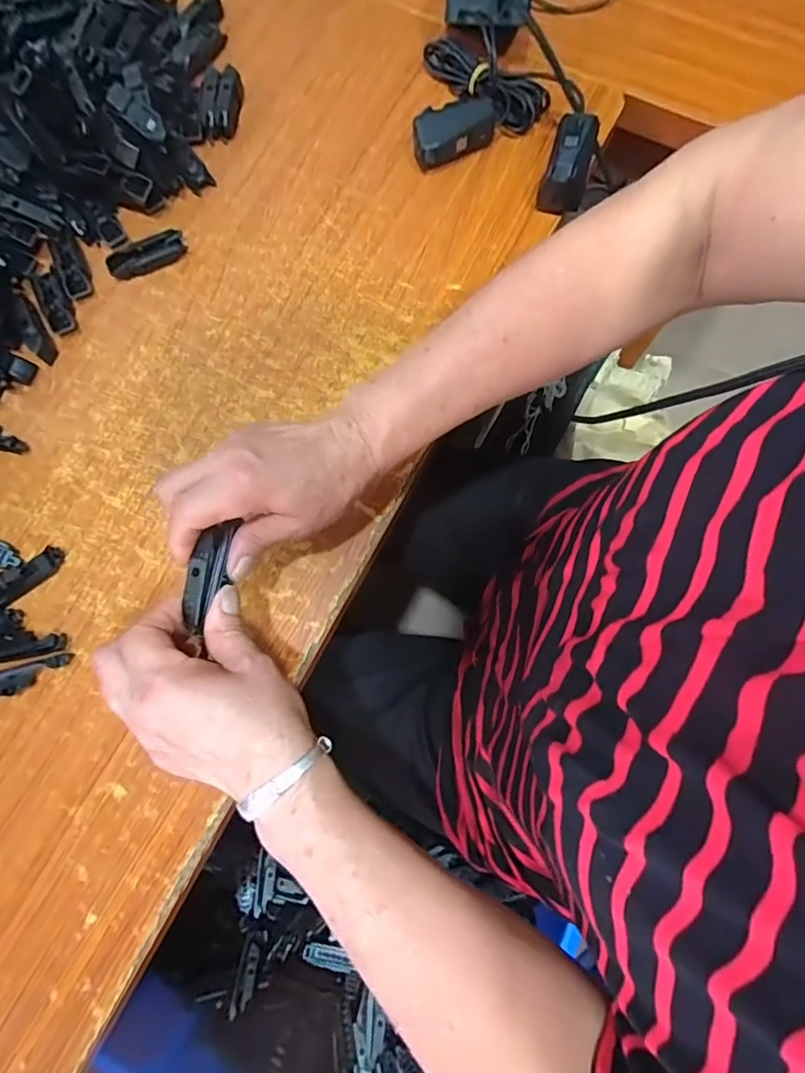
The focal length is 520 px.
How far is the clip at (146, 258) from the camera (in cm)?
44.2
